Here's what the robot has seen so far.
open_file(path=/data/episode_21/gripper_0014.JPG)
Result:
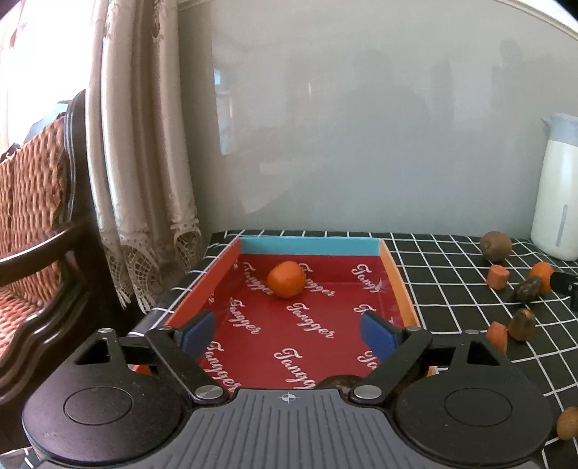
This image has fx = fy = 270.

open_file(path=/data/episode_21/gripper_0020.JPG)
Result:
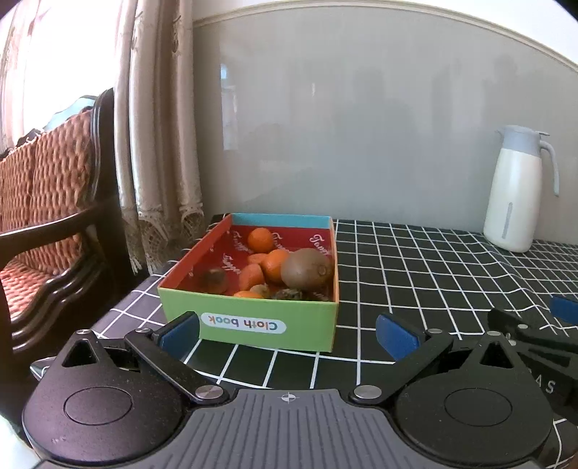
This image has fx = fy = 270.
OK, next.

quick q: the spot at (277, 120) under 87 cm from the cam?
yes
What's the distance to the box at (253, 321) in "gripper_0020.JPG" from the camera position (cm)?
21.9 cm
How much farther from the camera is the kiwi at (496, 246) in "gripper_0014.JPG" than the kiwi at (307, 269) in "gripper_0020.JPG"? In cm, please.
4.2 cm
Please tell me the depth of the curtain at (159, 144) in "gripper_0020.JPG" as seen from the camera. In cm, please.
55.7 cm
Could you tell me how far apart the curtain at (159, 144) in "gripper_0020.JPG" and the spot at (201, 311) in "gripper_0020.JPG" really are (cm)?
50.9 cm
